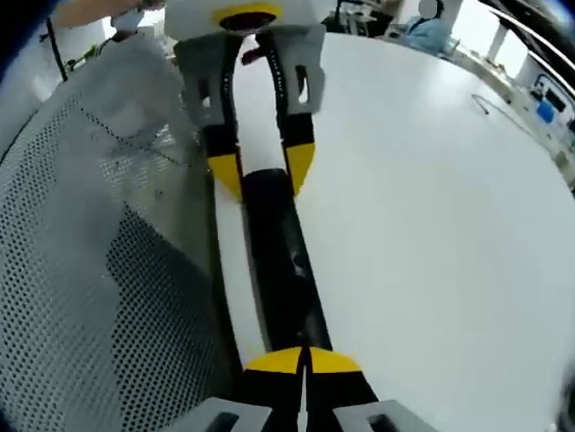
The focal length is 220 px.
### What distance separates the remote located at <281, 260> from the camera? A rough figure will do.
14 cm.

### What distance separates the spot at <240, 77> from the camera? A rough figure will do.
31 cm.

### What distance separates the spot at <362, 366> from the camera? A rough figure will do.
12 cm.

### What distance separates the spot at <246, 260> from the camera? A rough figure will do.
16 cm.

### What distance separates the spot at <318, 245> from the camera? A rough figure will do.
16 cm.

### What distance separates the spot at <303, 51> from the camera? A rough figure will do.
11 cm.

